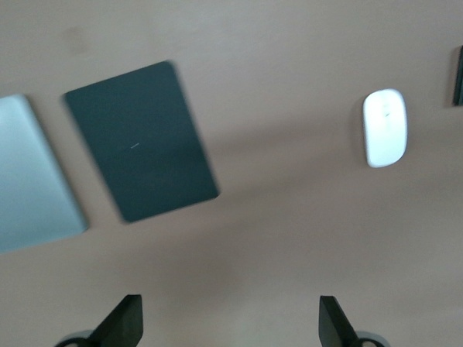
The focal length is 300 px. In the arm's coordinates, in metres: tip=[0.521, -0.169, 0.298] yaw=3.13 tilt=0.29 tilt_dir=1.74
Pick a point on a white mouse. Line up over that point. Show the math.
White mouse: pixel (384, 108)
Where the gripper would land: (231, 155)
Error right in the picture: about 0.223 m
Error up in the picture: about 0.067 m
Picture right, in the arm's axes = (cos(yaw), sin(yaw)) = (cos(3.13), sin(3.13)) = (-1.000, 0.012)
Picture up, in the arm's axes = (-sin(yaw), cos(yaw)) = (-0.012, -1.000)
Move = error right * picture right + error up * picture up = 0.223 * (-1.000, 0.012) + 0.067 * (-0.012, -1.000) = (-0.224, -0.064) m
Target = tip + move = (0.521, -0.169) + (-0.224, -0.064) = (0.297, -0.233) m
Distance to move = sqrt((-0.224)^2 + (-0.064)^2) = 0.233 m
Lined up already (within 0.02 m)? 0.233 >= 0.02, so no
